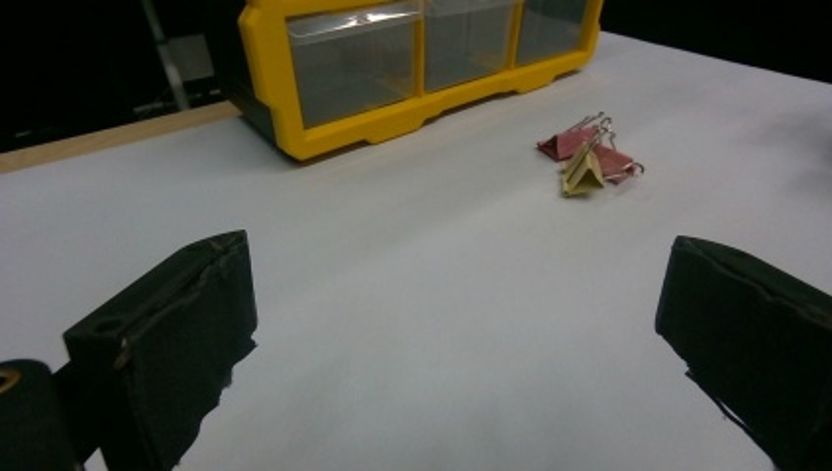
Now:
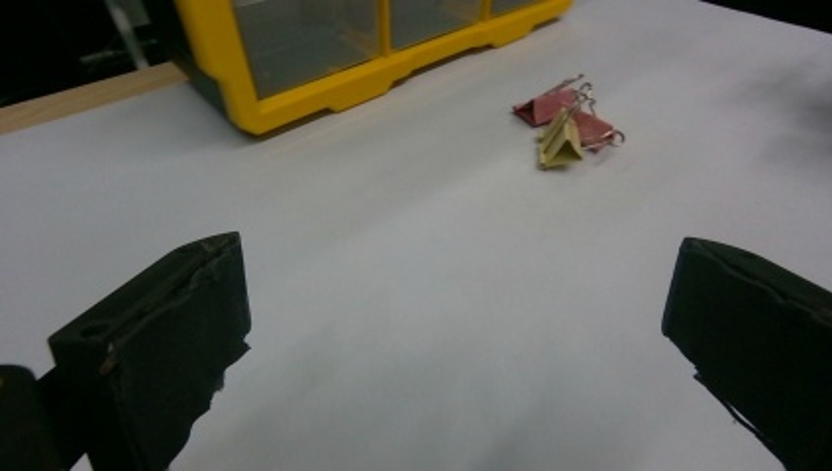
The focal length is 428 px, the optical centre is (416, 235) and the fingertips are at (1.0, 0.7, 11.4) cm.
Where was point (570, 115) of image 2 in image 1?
[591, 147]
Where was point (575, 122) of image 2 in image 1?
[597, 155]
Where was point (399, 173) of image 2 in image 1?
[429, 198]
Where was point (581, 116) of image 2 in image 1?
[602, 150]
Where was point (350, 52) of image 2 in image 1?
[386, 92]
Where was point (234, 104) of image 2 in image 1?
[283, 131]
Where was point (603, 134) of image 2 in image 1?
[624, 165]
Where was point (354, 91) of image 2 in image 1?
[389, 125]
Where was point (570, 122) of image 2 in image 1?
[591, 154]
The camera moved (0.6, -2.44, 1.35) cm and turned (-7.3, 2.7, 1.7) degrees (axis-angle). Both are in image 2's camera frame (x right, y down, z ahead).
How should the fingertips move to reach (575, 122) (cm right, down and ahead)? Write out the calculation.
Match in image 1: (597, 155)
Lens distortion: small
Corrected for the turn = (597, 155) rotated by (7.3, -2.7, -1.7) degrees = (576, 94)
Shift in y = 94 − 122 = -28 px
Pixels from centre = 94 − 235 = -141 px
Depth = (focal length × move down − pixels from centre × move ahead) / shift = (428 × (-2.44) − (-141) × 1.35) / (-28) = (-1044.32 − (-190.35)) / (-28) = -853.97 / (-28) = 30.5 cm
Right of the camera = (x − centre x) × depth / focal length = (575 − 416) × 30.5 / 428 = 11.3 cm
Down from the camera = (y − centre y) × depth / focal length = (122 − 235) × 30.5 / 428 = -8.1 cm
Offset = (right, down, depth) − fingertips = (11.3, -8.1, 30.5) − (1.0, 0.7, 11.4) = (10.3, -8.8, 19.1) cm
If I closed now, would that point be between the fingertips? no
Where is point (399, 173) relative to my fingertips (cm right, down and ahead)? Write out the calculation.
Match in image 1: (429, 198)
Lens distortion: small
Corrected for the turn = (429, 198) rotated by (7.3, -2.7, -1.7) degrees = (407, 142)
Shift in y = 142 − 173 = -31 px
Pixels from centre = 142 − 235 = -93 px
Depth = (focal length × move down − pixels from centre × move ahead) / shift = (428 × (-2.44) − (-93) × 1.35) / (-31) = (-1044.32 − (-125.55)) / (-31) = -918.77 / (-31) = 29.6 cm
Right of the camera = (x − centre x) × depth / focal length = (399 − 416) × 29.6 / 428 = -1.2 cm
Down from the camera = (y − centre y) × depth / focal length = (173 − 235) × 29.6 / 428 = -4.3 cm
Offset = (right, down, depth) − fingertips = (-1.2, -4.3, 29.6) − (1.0, 0.7, 11.4) = (-2.2, -5.0, 18.2) cm
If I closed now, would that point be between the fingertips? no
